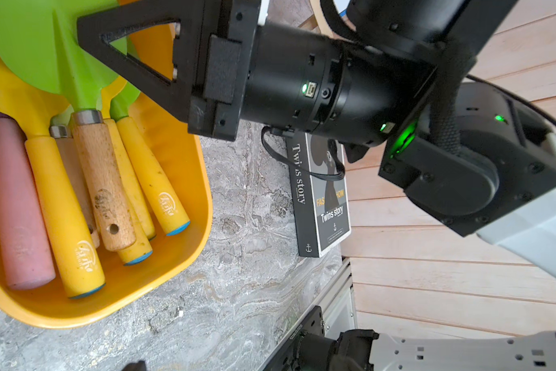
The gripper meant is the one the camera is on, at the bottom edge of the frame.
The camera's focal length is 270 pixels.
The TCP must translate sideways to align with the green shovel at pixel (31, 1), by 0.110 metres left.
Moving straight along its axis, the tool tip reaches the level of the pink handle at pixel (28, 264) after 0.071 metres.
To be level with the green shovel at pixel (31, 1), the gripper must still advance 0.115 metres.
